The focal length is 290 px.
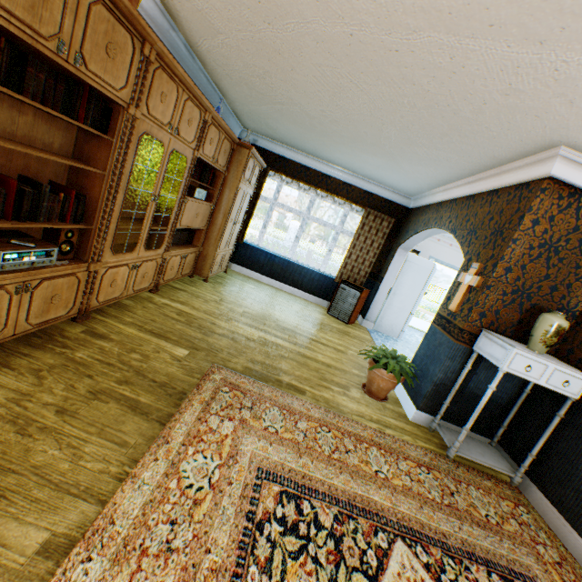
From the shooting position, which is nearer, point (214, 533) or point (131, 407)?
point (214, 533)

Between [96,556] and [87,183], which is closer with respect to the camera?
[96,556]

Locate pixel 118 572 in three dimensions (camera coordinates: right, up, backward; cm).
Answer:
(-72, -118, -122)

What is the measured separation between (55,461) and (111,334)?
146 centimetres

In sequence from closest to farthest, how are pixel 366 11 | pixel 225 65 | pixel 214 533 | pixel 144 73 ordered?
pixel 214 533
pixel 366 11
pixel 144 73
pixel 225 65

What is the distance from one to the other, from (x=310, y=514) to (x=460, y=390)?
2467 mm

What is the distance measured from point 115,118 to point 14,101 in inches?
25.5

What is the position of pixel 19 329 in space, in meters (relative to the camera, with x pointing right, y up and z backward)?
(-2.08, -0.30, -2.23)

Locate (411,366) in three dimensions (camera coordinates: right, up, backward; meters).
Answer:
(1.66, -1.03, -4.00)

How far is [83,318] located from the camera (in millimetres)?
2850

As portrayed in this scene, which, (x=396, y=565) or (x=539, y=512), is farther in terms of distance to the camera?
(x=539, y=512)

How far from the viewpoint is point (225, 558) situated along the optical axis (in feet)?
4.64

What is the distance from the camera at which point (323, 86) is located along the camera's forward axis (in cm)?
338

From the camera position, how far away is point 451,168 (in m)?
4.21

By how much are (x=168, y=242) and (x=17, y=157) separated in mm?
1984

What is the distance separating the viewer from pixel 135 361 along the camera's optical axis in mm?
2602

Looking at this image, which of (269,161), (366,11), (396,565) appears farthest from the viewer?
(269,161)

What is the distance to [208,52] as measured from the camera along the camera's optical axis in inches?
145

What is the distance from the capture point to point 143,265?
3.65m

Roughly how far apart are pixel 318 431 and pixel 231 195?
4188mm

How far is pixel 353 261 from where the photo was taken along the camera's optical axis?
712cm

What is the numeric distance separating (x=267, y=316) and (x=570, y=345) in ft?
13.0

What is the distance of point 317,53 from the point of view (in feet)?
9.15
